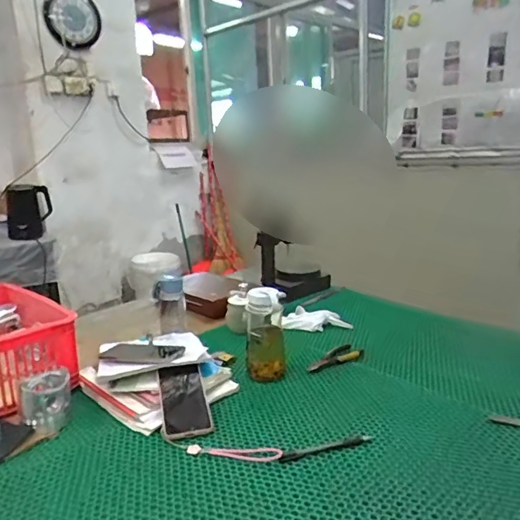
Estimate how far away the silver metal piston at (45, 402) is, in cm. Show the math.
Edge pixels: (49, 370), (49, 437)
Real span ≈ 11.7 cm
Apparent span = 437 - 370 = 67 px
Focal length ≈ 480 px
Distance = focal length · real span / apparent span = 480 · 11.7 / 67 = 83.8 cm
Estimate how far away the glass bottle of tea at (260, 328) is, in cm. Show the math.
Edge pixels: (259, 287), (259, 381)
Real span ≈ 19.1 cm
Apparent span = 381 - 287 = 94 px
Distance = focal length · real span / apparent span = 480 · 19.1 / 94 = 97.5 cm
